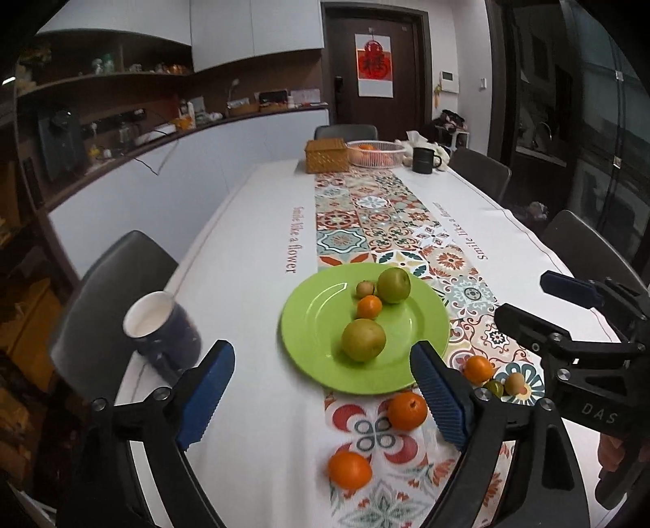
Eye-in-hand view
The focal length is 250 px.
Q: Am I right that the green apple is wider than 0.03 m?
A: Yes.
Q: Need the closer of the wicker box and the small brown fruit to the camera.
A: Looks like the small brown fruit.
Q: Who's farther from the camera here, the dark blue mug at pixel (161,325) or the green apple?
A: It would be the green apple.
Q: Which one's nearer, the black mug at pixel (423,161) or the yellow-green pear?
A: Looks like the yellow-green pear.
